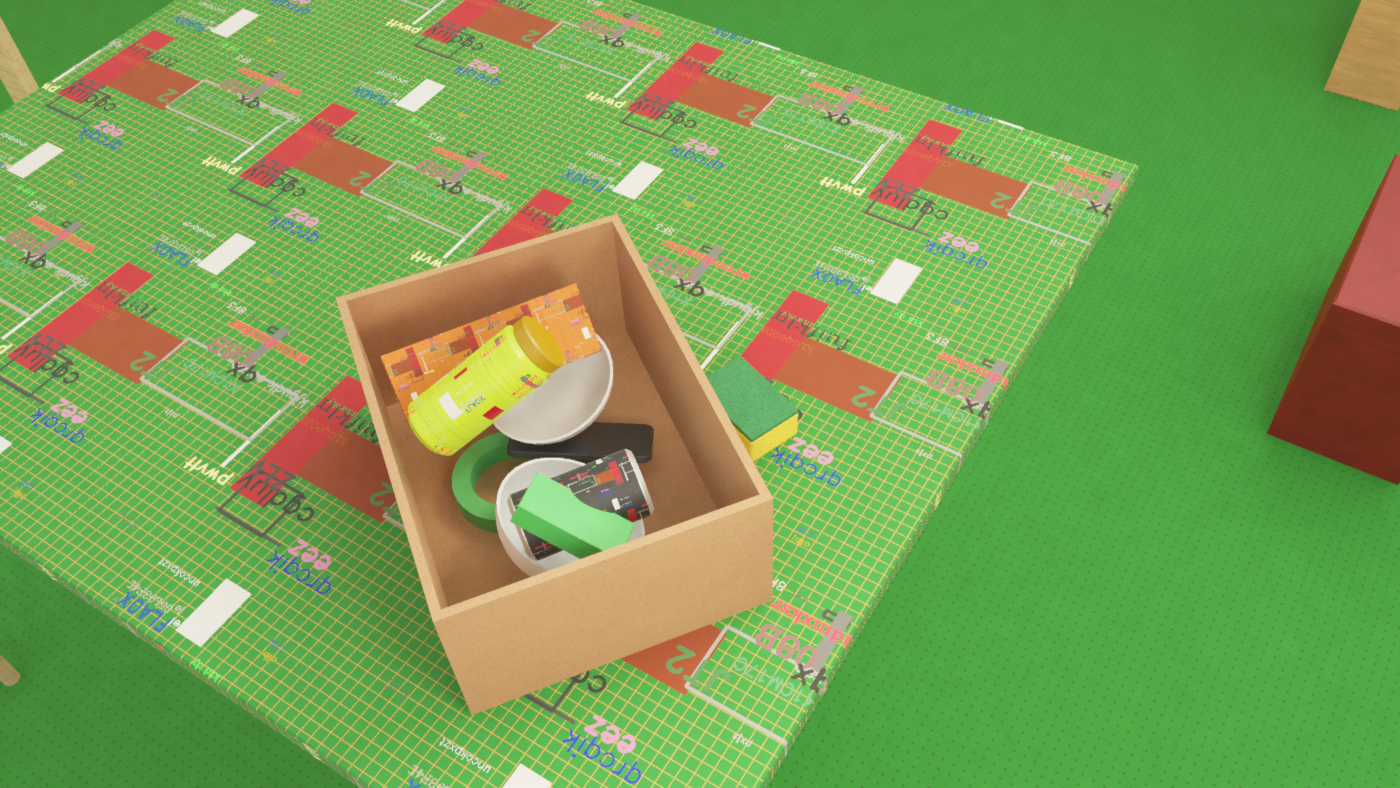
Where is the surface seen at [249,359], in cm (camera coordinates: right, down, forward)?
(-51.9, -4.0, 141.2)

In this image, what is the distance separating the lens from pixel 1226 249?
2742 mm

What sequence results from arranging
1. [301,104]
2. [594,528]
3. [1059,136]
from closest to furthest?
[594,528], [301,104], [1059,136]

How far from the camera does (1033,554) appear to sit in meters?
2.253

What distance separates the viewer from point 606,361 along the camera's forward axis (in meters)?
1.267

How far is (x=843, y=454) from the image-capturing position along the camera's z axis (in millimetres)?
1289

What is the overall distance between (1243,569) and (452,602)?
5.250 ft

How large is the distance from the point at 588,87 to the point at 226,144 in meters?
0.500

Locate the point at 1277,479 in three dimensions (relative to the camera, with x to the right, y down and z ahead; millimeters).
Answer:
(1102, 163, 2338)

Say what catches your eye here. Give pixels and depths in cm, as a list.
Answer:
- sponge (754,407): 128.3 cm
- box (568,520): 107.9 cm

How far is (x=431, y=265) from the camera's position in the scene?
1500 mm

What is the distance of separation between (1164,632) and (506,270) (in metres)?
1.438

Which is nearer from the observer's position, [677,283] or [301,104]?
[677,283]

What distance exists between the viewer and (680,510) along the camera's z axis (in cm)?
124.8

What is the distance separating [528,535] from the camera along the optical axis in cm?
109.3

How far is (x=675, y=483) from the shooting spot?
4.168ft

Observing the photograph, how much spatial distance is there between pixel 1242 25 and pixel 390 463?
9.794 ft

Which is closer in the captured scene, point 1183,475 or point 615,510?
point 615,510
